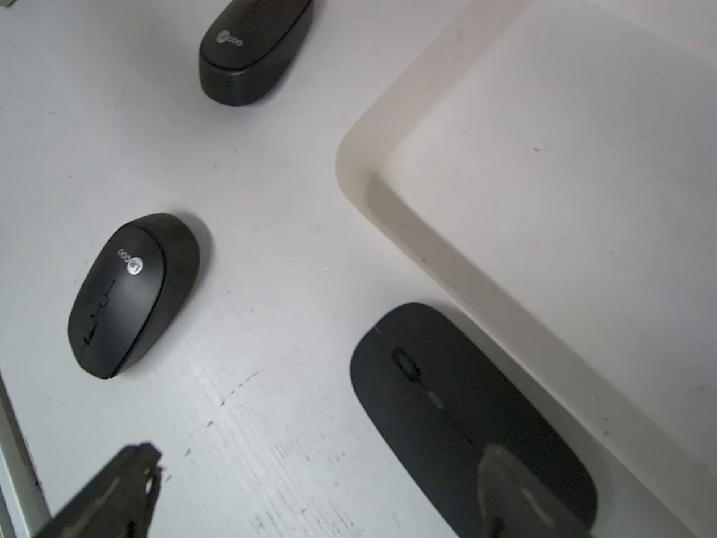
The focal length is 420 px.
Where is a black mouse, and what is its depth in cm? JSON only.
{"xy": [138, 283], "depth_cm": 23.5}
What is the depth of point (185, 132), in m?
0.293
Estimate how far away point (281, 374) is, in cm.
22.5
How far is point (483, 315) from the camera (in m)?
0.204
